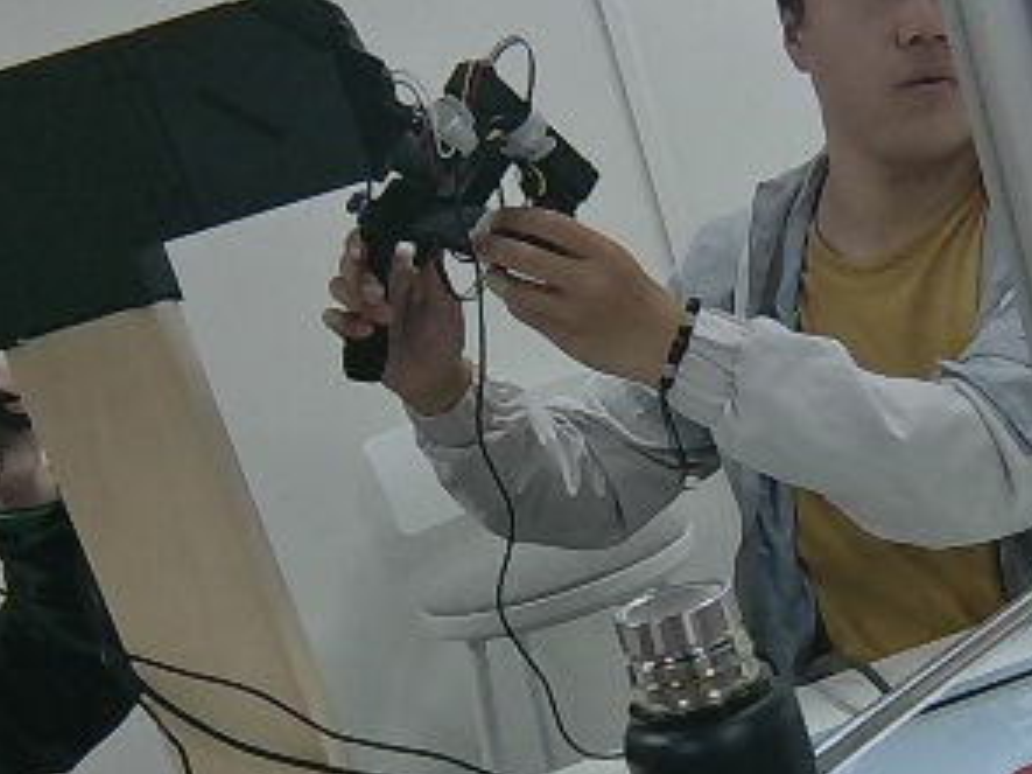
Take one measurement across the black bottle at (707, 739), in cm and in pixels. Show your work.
Physical size: about 6.7 cm
Edges: (627, 763), (798, 713)
Size in the image = sqrt((798 - 627)^2 + (763 - 713)^2) = 178 px
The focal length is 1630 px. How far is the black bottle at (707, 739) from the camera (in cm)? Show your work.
Distance from the camera = focal length * physical size / size in the image = 1630 * 6.7 / 178 = 61.4 cm
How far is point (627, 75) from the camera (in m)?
2.24
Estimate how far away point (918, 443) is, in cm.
105.2
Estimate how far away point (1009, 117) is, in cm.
41.4
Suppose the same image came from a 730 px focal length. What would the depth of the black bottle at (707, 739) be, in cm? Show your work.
Distance from the camera = focal length * physical size / size in the image = 730 * 6.7 / 178 = 27.5 cm
